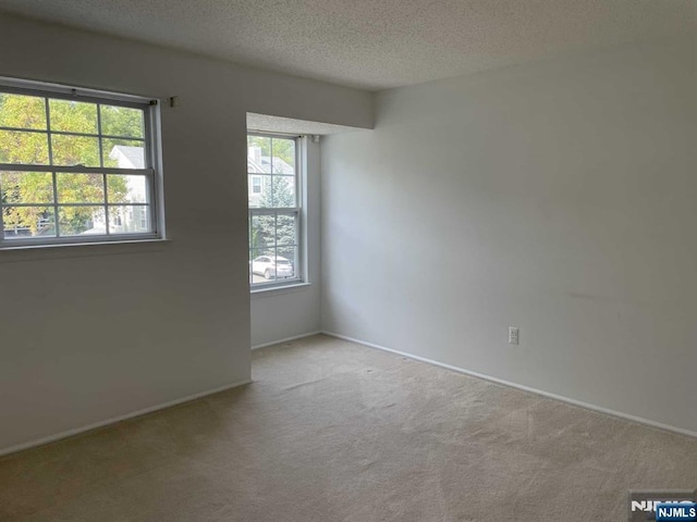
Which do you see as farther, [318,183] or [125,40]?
[318,183]

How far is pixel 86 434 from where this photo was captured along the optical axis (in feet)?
10.2

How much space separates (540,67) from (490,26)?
2.86 feet

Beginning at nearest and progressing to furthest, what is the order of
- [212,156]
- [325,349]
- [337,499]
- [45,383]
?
1. [337,499]
2. [45,383]
3. [212,156]
4. [325,349]

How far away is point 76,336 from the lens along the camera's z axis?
122 inches

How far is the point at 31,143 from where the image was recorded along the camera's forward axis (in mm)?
2926

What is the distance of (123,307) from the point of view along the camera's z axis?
3.28 meters

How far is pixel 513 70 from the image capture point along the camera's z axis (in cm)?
369

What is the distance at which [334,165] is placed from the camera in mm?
5090

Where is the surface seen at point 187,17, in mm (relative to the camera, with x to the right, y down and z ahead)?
(-865, -1311, 2766)

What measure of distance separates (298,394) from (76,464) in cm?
146

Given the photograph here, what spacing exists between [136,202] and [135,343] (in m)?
0.92

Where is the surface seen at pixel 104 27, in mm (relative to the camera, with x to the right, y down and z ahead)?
(-1394, -1332, 2928)

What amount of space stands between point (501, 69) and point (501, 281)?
1562 millimetres

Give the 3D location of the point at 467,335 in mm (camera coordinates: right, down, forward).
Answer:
(961, 601, 4137)

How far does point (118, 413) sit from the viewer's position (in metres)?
3.30

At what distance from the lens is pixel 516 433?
3.08 m

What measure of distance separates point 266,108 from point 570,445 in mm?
3077

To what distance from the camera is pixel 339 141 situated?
5004mm

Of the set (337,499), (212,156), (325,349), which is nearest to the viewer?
(337,499)

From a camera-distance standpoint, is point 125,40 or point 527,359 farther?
point 527,359

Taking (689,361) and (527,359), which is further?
(527,359)

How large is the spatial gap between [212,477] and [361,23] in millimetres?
2539
